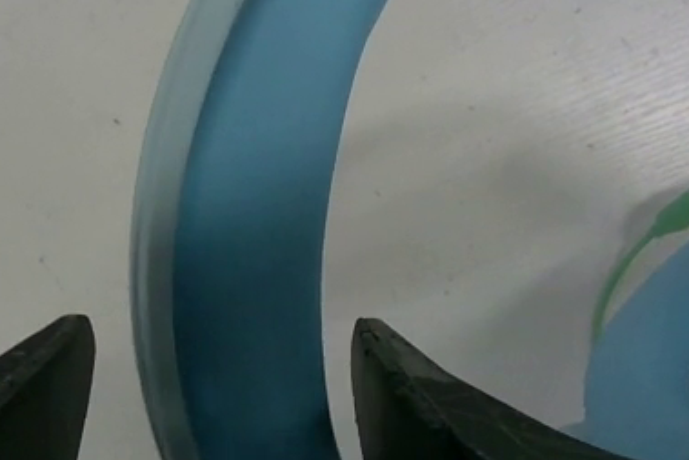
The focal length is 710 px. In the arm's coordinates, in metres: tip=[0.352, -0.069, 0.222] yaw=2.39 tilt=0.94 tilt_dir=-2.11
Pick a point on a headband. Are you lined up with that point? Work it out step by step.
Headband: at (242, 226)
Going straight down, the gripper lands at: (359, 297)
Error right in the image: about 0.017 m (measured parallel to the ground, though from here the point appears left of the landing spot)
Error up in the image: about 0.020 m
Image right, in the arm's axes = (cos(yaw), sin(yaw)) = (cos(2.39), sin(2.39)) = (-0.731, 0.683)
Image up, in the arm's axes = (-sin(yaw), cos(yaw)) = (-0.683, -0.731)
Move = error right * image right + error up * image up = 0.017 * (-0.731, 0.683) + 0.020 * (-0.683, -0.731) = (-0.026, -0.003) m
Goal = tip + move = (0.352, -0.069) + (-0.026, -0.003) = (0.326, -0.072) m
Length of the move = sqrt((-0.026)^2 + (-0.003)^2) = 0.026 m
Lined up (within 0.02 m)? 0.026 >= 0.02, so no
